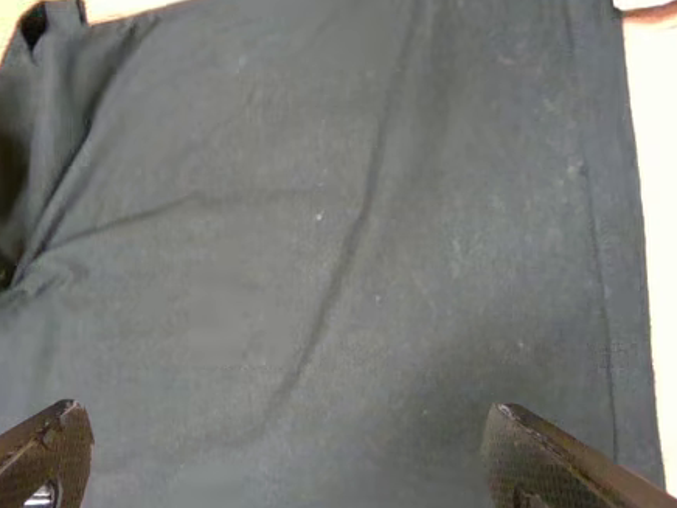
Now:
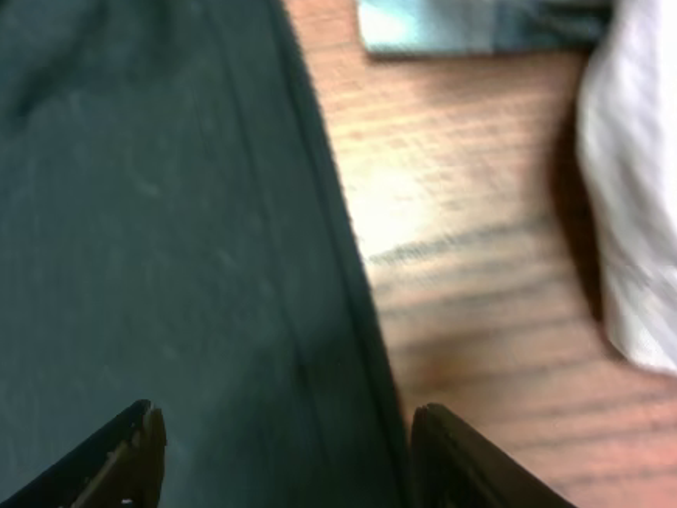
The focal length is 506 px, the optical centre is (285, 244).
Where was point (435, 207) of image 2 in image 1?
out of view
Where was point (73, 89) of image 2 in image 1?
out of view
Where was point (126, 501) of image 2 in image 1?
on the gripper
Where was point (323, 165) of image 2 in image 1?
out of view
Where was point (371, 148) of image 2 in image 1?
out of view
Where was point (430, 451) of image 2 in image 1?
on the gripper
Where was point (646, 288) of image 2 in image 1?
out of view
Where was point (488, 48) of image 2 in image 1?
out of view
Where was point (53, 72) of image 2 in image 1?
out of view
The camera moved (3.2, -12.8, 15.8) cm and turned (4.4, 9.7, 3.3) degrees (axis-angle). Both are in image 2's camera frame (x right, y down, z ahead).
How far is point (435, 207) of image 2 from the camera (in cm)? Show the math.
In image 1: out of view, so can't triangulate
Estimated depth ≈ 14.2 cm
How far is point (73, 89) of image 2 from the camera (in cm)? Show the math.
In image 1: out of view, so can't triangulate
Estimated depth ≈ 16.9 cm
